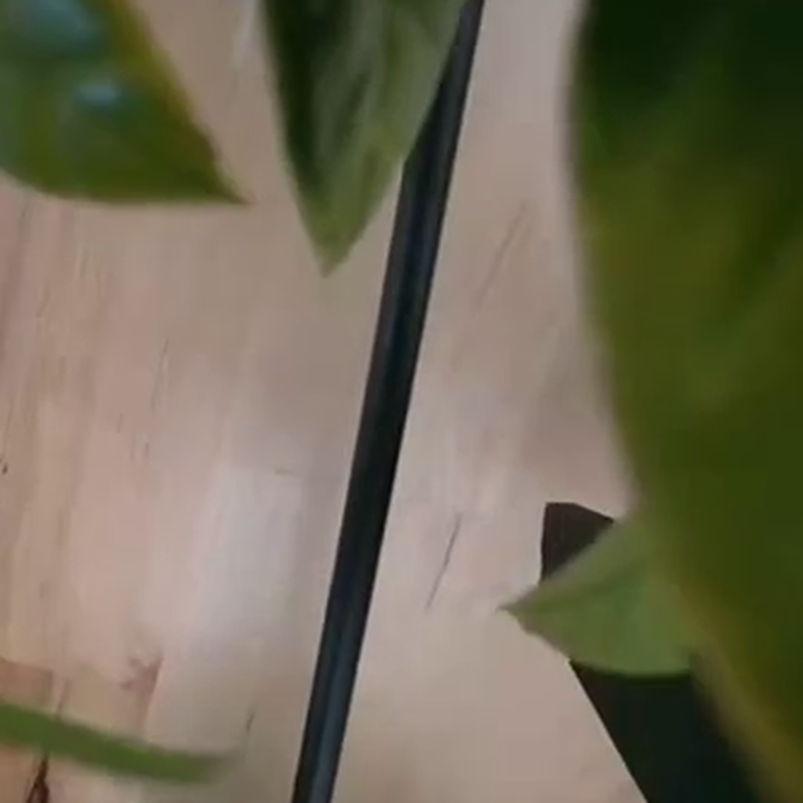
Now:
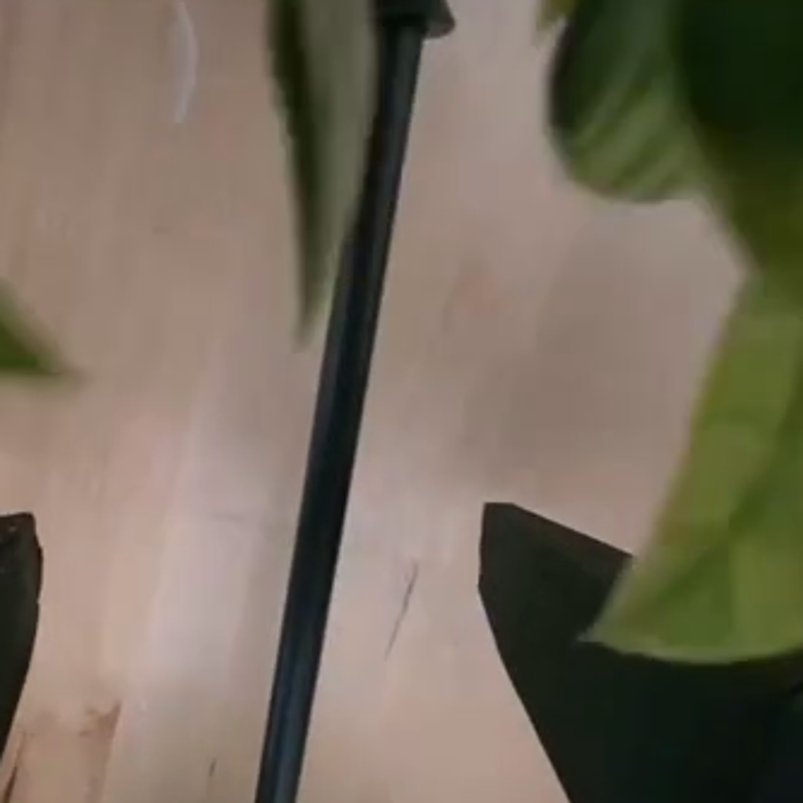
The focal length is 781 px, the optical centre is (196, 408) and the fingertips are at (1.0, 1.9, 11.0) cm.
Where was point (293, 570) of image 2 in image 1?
[342, 541]
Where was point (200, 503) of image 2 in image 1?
[247, 457]
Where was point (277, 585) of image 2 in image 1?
[325, 545]
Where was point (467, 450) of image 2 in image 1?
[512, 406]
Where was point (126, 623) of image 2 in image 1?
[169, 575]
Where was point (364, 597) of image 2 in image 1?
[406, 551]
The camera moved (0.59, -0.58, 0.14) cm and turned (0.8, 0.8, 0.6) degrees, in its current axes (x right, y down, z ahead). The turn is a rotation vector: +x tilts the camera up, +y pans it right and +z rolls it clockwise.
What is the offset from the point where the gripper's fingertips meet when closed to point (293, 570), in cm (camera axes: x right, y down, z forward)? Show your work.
Same point in image 1: (342, 541)
Lens distortion: small
Without the rotation = (342, 541) rotated by (-0.8, -0.8, -0.6) degrees = (333, 550)
Disparity in x = 333 - 293 = 40 px
Pixels from centre = 333 - 196 = 137 px
Depth = (focal length * move right - pixels from centre * move ahead) / disparity = (781 * 0.59 - 137 * 0.14) / 40 = (460.79 - 19.18) / 40 = 441.61 / 40 = 11.0 cm
Right of the camera = (x - centre x) * depth / focal length = (293 - 196) * 11.0 / 781 = 1.4 cm
Down from the camera = (y - centre y) * depth / focal length = (570 - 408) * 11.0 / 781 = 2.3 cm
Offset = (right, down, depth) - fingertips = (1.4, 2.3, 11.0) - (1.0, 1.9, 11.0) = (0.4, 0.4, 0.0) cm
Between the fingers? yes
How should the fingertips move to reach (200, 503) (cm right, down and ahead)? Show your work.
Same point in image 1: (247, 457)
Lens distortion: small
Without the rotation = (247, 457) rotated by (-0.8, -0.8, -0.6) degrees = (237, 467)
Disparity in x = 237 - 200 = 37 px
Pixels from centre = 237 - 196 = 41 px
Depth = (focal length * move right - pixels from centre * move ahead) / disparity = (781 * 0.59 - 41 * 0.14) / 37 = (460.79 - 5.74) / 37 = 455.05 / 37 = 12.3 cm
Right of the camera = (x - centre x) * depth / focal length = (200 - 196) * 12.3 / 781 = 0.1 cm
Down from the camera = (y - centre y) * depth / focal length = (503 - 408) * 12.3 / 781 = 1.5 cm
Offset = (right, down, depth) - fingertips = (0.1, 1.5, 12.3) - (1.0, 1.9, 11.0) = (-0.9, -0.4, 1.3) cm
Between the fingers? maybe
